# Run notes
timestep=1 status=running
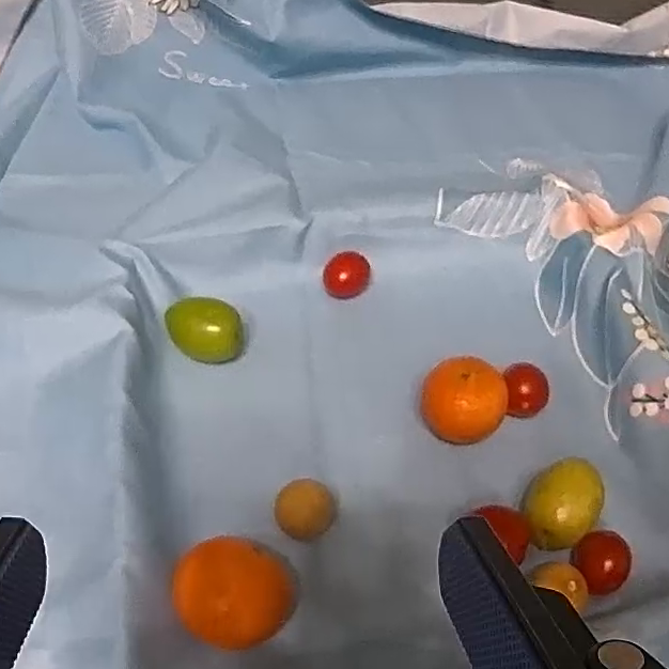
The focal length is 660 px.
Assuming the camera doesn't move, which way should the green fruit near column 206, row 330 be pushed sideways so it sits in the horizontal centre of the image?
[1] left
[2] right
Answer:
2
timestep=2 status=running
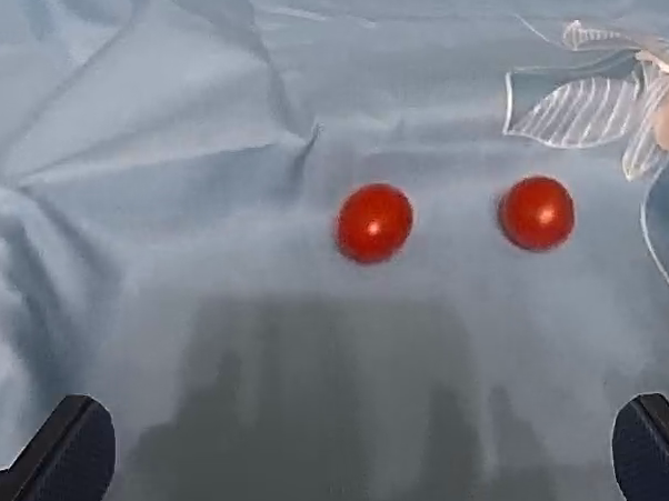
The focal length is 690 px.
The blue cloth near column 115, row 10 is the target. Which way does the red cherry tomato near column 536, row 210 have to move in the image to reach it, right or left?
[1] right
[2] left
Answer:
2
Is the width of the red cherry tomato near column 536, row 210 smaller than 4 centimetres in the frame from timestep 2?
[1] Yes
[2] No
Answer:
1
